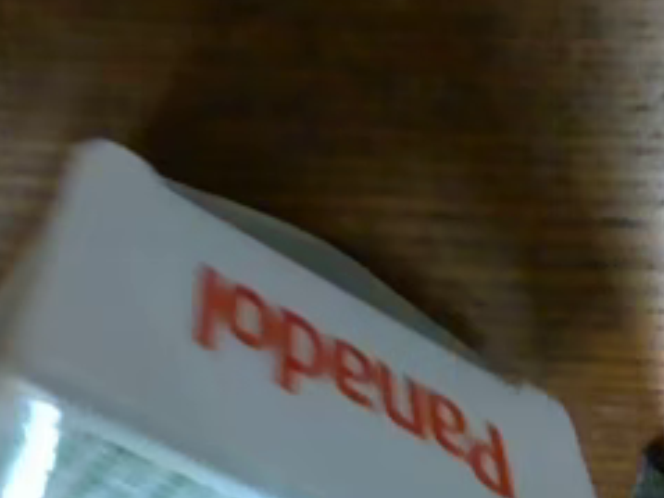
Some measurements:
**please estimate depth for the spot at pixel (595,6)
A. 2 cm
B. 7 cm
C. 4 cm**
B

**Estimate the true distance between the spot at pixel (276,246) and the spot at pixel (595,6).
A. 3 cm
B. 2 cm**
A

**For this image, determine the depth of the spot at pixel (201,210).
A. 12 cm
B. 3 cm
C. 7 cm
D. 4 cm**
C

**Please verify whether the lens is less than 20 cm from the spot at pixel (276,246).
A. Yes
B. No**
A

**Find the distance between the spot at pixel (409,26) and the camera.
A. 7 cm
B. 15 cm
C. 30 cm**
A

**Looking at this photo, what's the depth of the spot at pixel (487,240)?
A. 4 cm
B. 8 cm**
B

